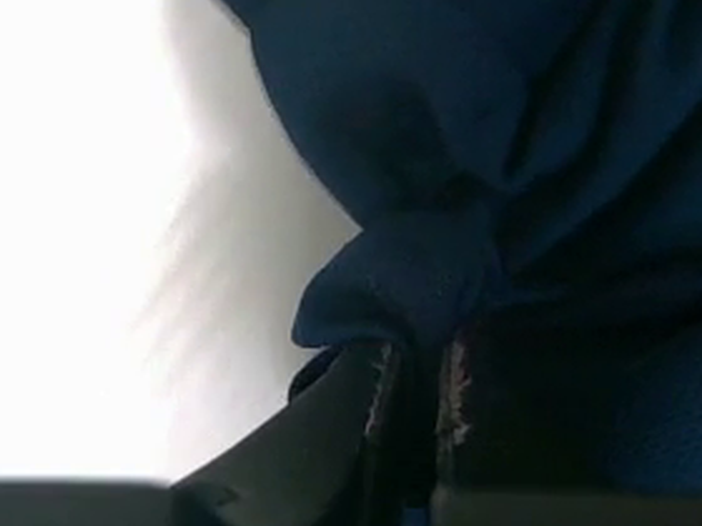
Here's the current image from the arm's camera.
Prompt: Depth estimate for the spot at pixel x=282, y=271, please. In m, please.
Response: Approx. 0.159 m

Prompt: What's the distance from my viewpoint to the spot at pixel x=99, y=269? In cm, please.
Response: Approx. 15.7 cm

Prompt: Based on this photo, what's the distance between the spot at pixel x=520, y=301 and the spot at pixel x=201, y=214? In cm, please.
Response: Approx. 5.0 cm

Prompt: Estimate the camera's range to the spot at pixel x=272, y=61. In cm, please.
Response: Approx. 13.1 cm

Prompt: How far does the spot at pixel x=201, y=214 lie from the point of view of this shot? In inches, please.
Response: Approx. 6.1 in

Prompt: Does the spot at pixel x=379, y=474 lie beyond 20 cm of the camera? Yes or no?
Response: No

